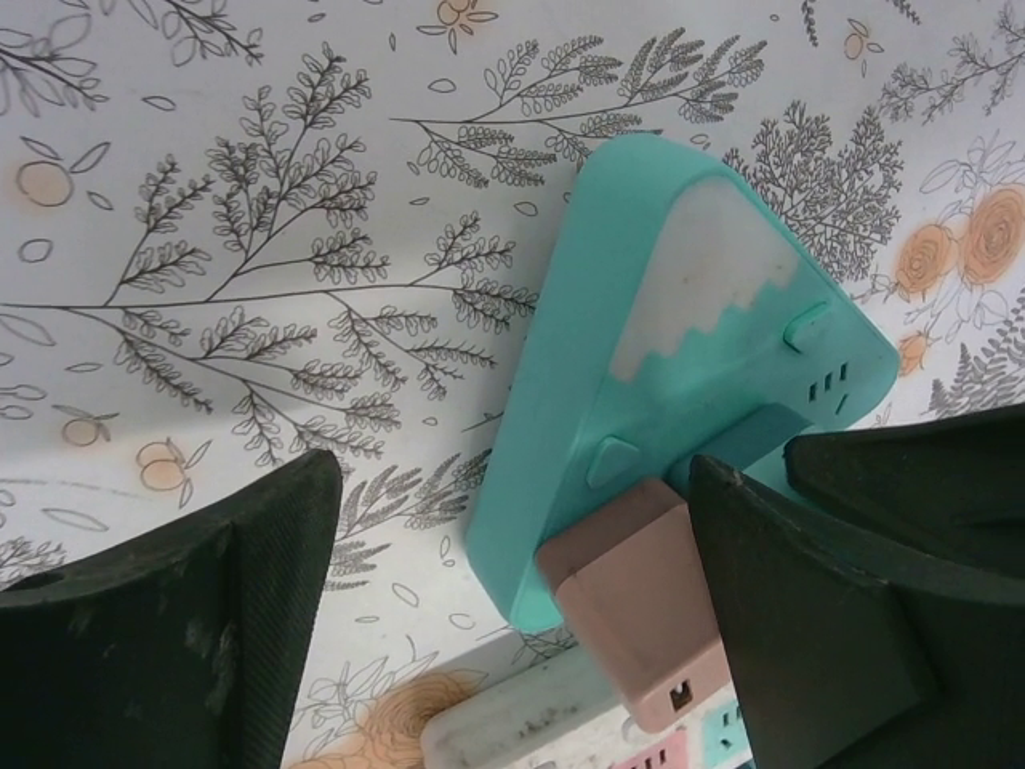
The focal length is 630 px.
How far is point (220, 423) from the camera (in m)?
0.157
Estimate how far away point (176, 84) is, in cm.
12.9
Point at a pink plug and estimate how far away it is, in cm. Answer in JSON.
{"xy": [641, 603], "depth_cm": 14.2}
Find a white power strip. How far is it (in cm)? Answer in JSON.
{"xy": [527, 705], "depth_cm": 21.3}
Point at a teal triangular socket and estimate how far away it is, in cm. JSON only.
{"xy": [691, 319], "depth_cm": 14.3}
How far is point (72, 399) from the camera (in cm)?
14.2
